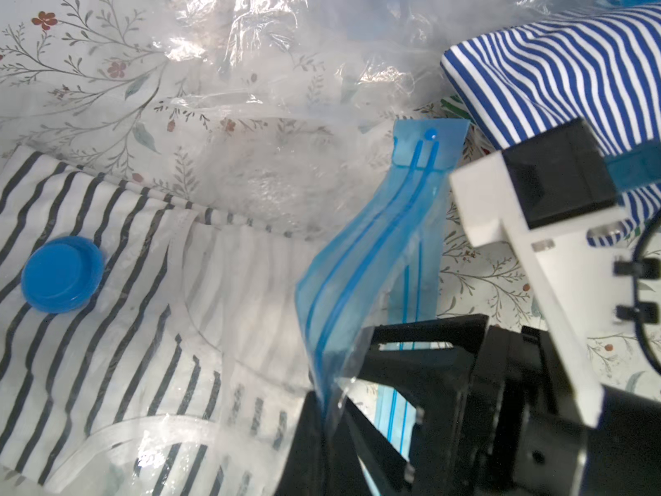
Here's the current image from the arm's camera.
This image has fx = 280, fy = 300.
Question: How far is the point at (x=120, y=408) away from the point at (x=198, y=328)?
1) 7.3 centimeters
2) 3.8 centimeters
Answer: 1

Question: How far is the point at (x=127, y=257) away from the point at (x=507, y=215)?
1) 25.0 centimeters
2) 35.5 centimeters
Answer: 1

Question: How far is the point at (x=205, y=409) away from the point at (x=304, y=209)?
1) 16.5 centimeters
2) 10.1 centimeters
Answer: 1

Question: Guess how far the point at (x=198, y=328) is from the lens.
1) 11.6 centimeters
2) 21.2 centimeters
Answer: 2

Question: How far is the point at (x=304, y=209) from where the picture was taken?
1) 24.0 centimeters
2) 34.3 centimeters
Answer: 1

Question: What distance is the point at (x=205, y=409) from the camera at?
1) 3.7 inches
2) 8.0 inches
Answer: 2

